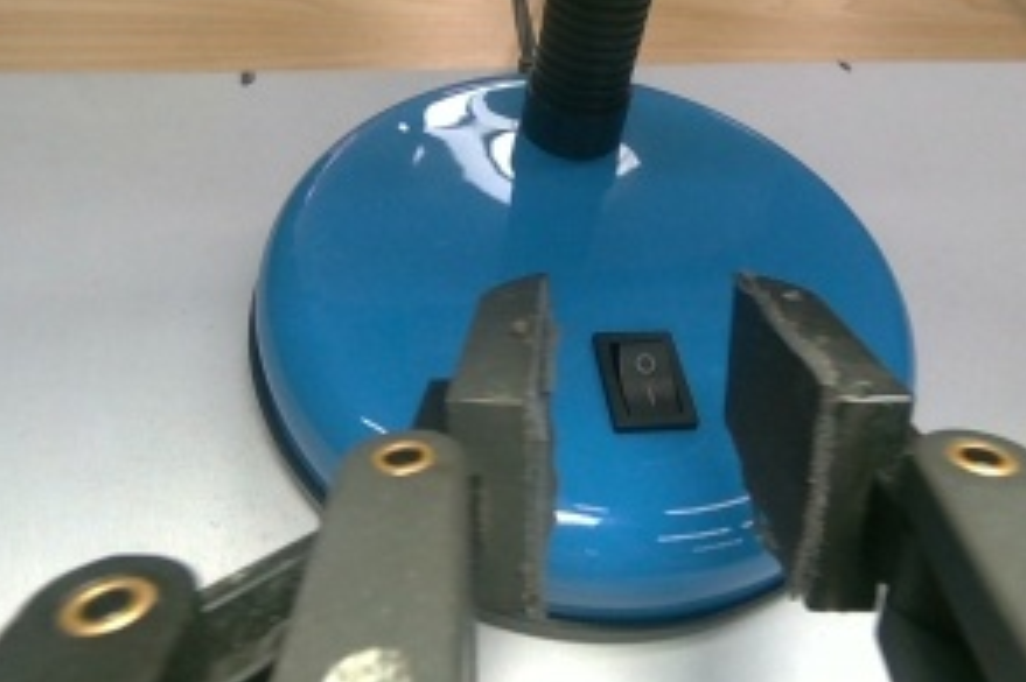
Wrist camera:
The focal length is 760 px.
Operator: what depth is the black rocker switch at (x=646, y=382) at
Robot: About 13.5 cm.
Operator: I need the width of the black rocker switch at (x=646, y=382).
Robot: About 1.4 cm.
